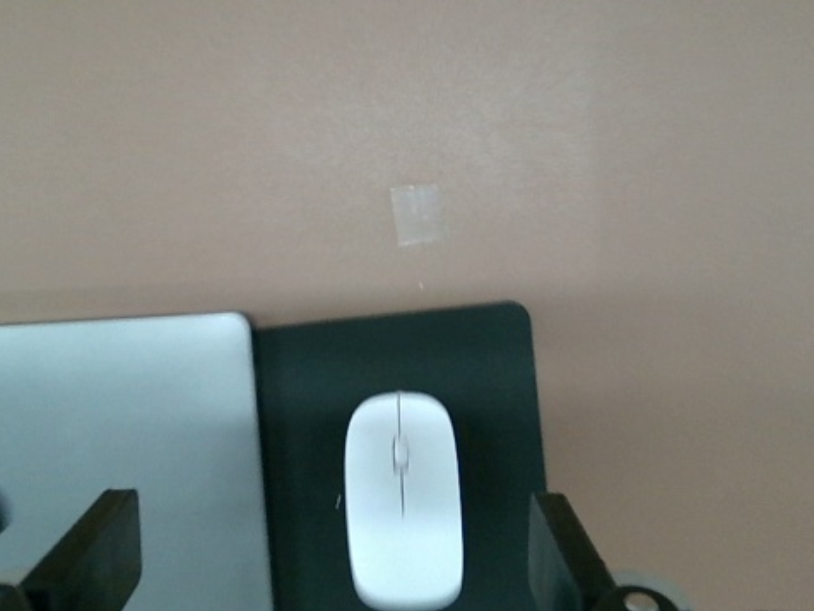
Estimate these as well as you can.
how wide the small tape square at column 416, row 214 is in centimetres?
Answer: 2.5 cm
